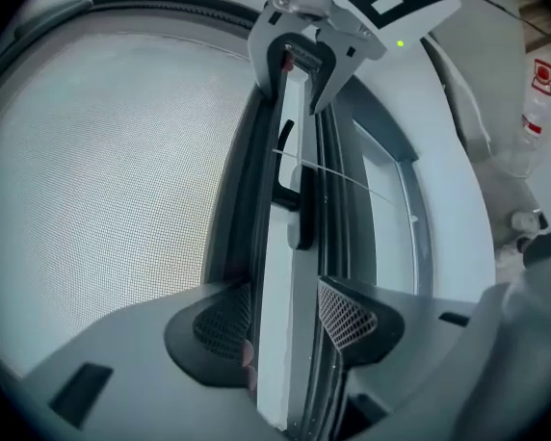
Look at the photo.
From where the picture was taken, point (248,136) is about 0.11 m away.
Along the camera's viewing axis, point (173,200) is 0.14 m out.
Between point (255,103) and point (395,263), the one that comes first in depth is point (255,103).
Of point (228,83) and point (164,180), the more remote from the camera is point (228,83).
